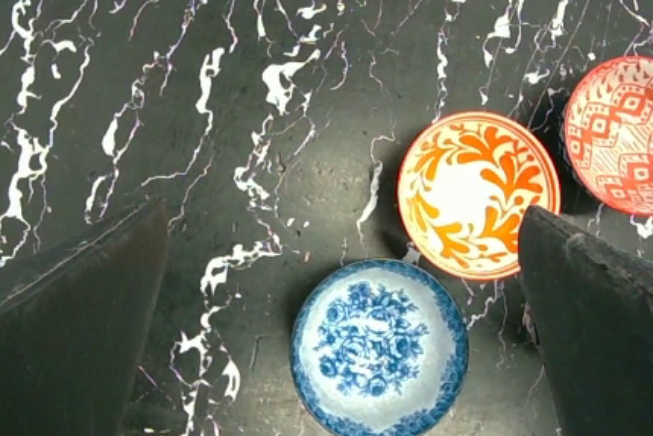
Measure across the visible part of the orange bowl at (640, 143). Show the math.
True size ~ 11.6 cm
Edges: (639, 56), (639, 214)
Apparent size = 214 - 56 = 158 px
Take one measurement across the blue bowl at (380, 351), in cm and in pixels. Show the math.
True size ~ 11.5 cm
Edges: (292, 353), (466, 353)
Apparent size = 466 - 292 = 174 px
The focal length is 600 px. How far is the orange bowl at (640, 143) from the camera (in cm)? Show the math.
Distance from the camera = focal length * true size / apparent size = 600 * 11.6 / 158 = 44.1 cm
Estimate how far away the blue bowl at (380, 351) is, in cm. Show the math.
Distance from the camera = focal length * true size / apparent size = 600 * 11.5 / 174 = 39.7 cm
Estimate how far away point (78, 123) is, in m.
0.434
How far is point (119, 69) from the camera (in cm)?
44.3
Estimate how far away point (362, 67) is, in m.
0.467
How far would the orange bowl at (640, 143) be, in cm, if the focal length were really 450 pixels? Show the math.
Distance from the camera = focal length * true size / apparent size = 450 * 11.6 / 158 = 33.0 cm
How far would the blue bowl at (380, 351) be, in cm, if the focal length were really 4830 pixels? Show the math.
Distance from the camera = focal length * true size / apparent size = 4830 * 11.5 / 174 = 319.2 cm
